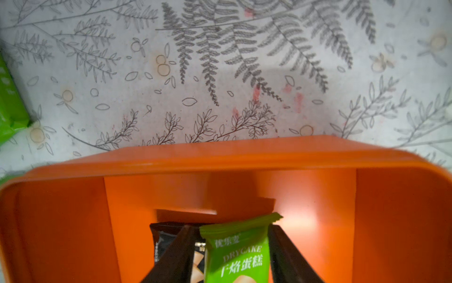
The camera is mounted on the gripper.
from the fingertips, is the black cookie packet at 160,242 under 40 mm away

no

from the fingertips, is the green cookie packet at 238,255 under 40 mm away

yes

